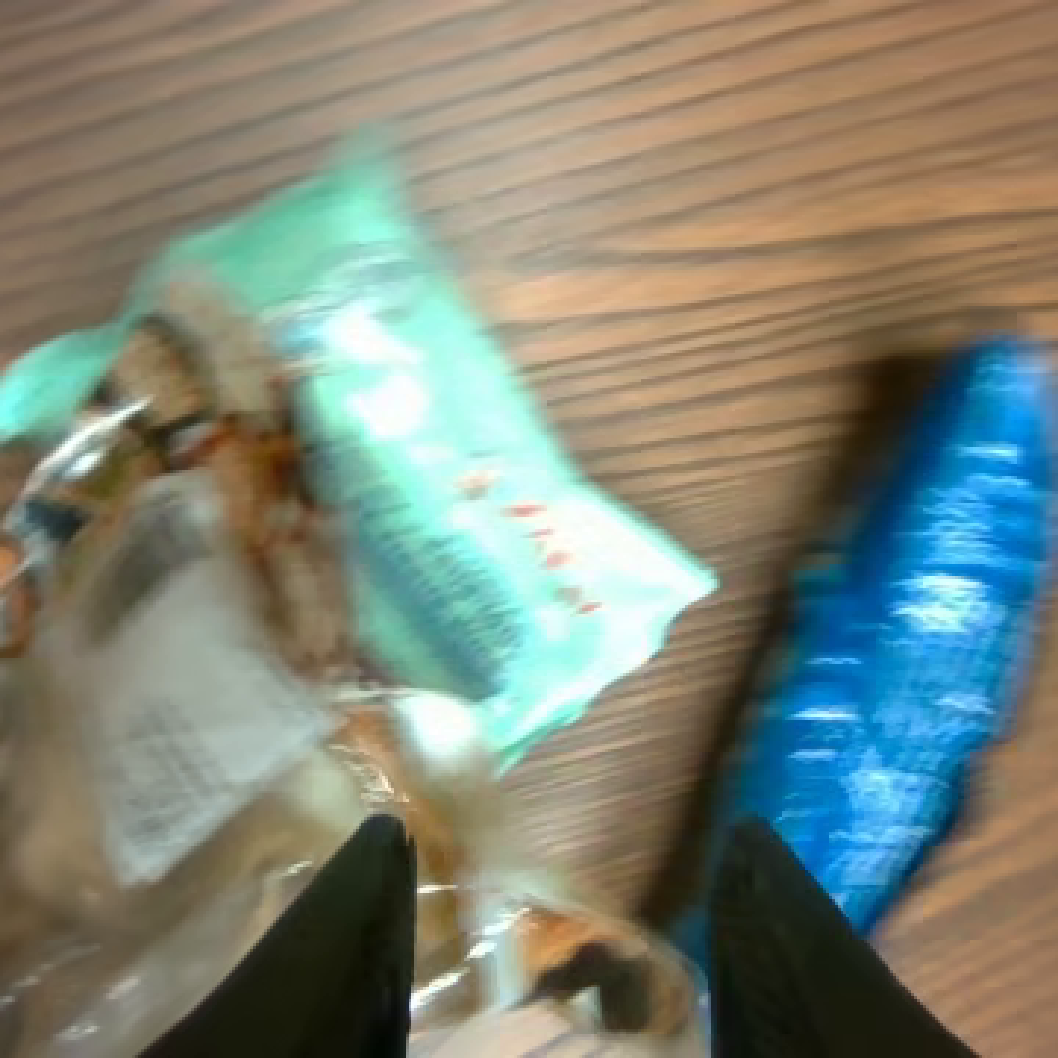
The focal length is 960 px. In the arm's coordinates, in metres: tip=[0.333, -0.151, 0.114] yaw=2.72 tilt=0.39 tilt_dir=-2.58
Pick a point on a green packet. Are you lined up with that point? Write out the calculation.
Green packet: at (524, 589)
Going straight down, the gripper lands at: (474, 720)
Error right in the image ≈ 0.017 m
Error up in the image ≈ 0.010 m
Image right, in the arm's axes = (cos(yaw), sin(yaw)) = (cos(2.72), sin(2.72)) = (-0.912, 0.409)
Image up, in the arm's axes = (-sin(yaw), cos(yaw)) = (-0.409, -0.912)
Move = error right · image right + error up · image up = 0.017 · (-0.912, 0.409) + 0.010 · (-0.409, -0.912) = (-0.020, -0.002) m
Target = tip + move = (0.333, -0.151) + (-0.020, -0.002) = (0.313, -0.153) m
Distance to move = √((-0.020)² + (-0.002)²) = 0.02010 m
Lined up (within 0.02 m)? 0.02010 ≥ 0.02, so no
